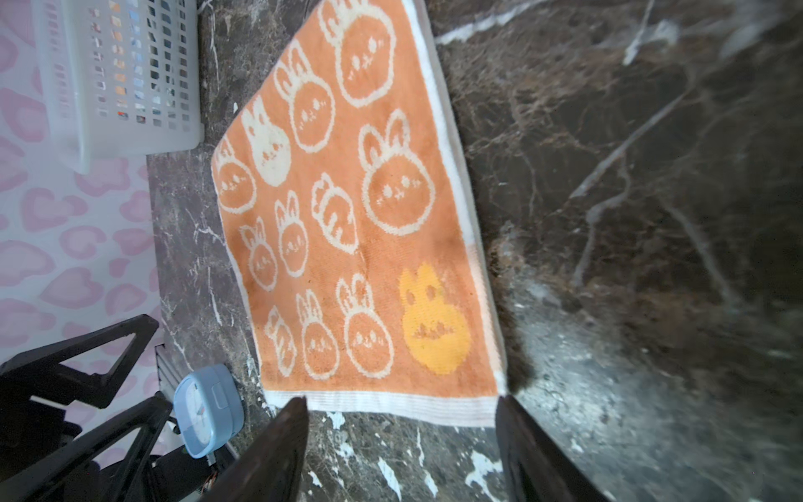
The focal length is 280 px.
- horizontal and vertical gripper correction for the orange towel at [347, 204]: 0.033m to the left, 0.030m up
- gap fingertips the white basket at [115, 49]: 0.371m
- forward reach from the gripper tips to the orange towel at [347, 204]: 0.118m
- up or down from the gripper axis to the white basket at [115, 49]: up
